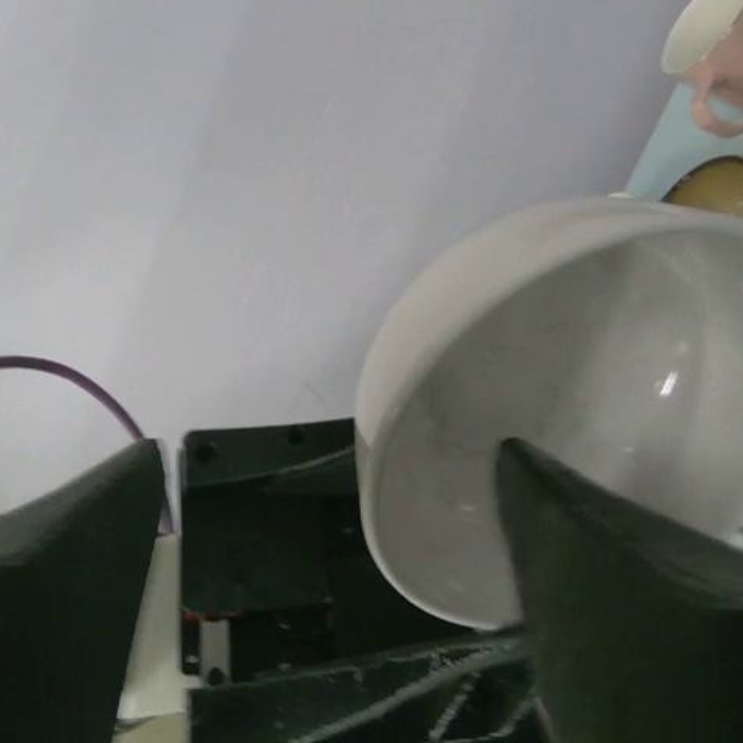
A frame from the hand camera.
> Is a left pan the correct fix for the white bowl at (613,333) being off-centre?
no
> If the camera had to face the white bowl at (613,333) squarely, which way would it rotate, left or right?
right
